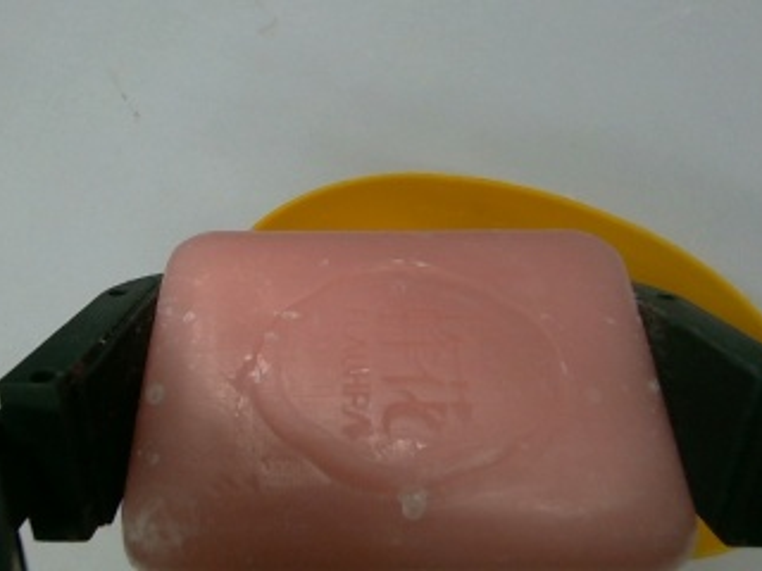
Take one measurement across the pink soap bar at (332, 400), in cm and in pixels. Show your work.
Actual size ≈ 7.3 cm
Opposite edges: (141, 400), (660, 400)
Size in pixels = 660 − 141 = 519 px
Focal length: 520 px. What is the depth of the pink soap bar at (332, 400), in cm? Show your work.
Distance = focal length × actual size ÷ size in pixels = 520 × 7.3 ÷ 519 = 7.3 cm
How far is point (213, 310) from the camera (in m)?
0.077
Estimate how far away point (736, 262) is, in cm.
15.7
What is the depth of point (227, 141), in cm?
21.4
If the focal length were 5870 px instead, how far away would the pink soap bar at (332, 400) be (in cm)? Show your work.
Distance = focal length × actual size ÷ size in pixels = 5870 × 7.3 ÷ 519 = 82.6 cm
